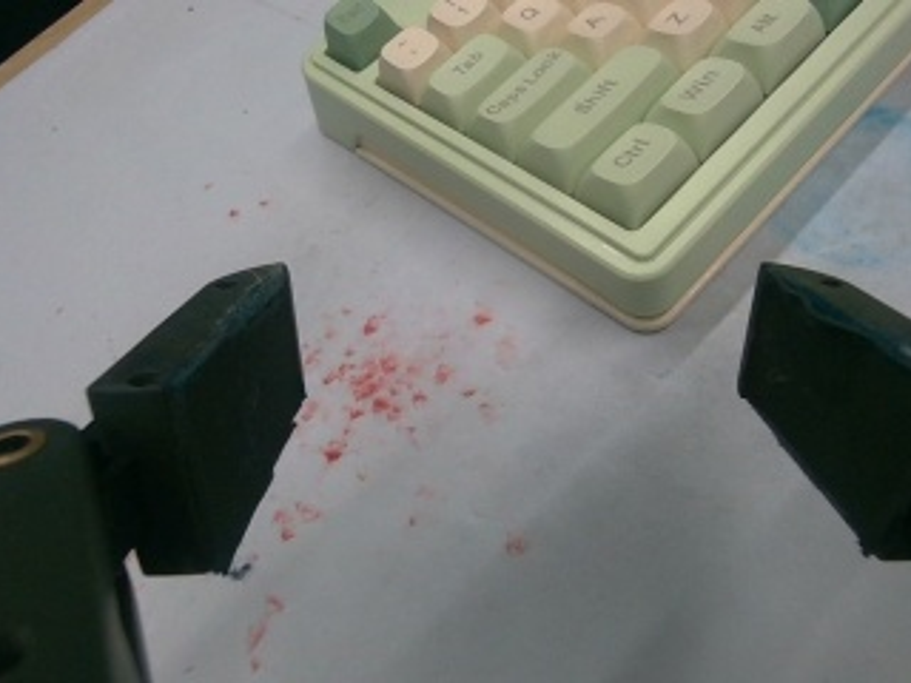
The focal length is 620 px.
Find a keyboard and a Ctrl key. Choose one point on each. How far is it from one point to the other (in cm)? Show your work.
Keyboard: at (613, 129), depth ≈ 14.1 cm
Ctrl key: at (639, 172), depth ≈ 13.0 cm
Gap across the image ≈ 1.3 cm
Depth gap = 14.1 − 13.0 = 1.1 cm
Distance = √(gap across the image² + depth gap²) = √(1.3² + 1.1²) = 1.7 cm
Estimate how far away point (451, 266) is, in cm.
17.2
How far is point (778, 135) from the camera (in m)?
0.14
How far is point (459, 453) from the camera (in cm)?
14.3
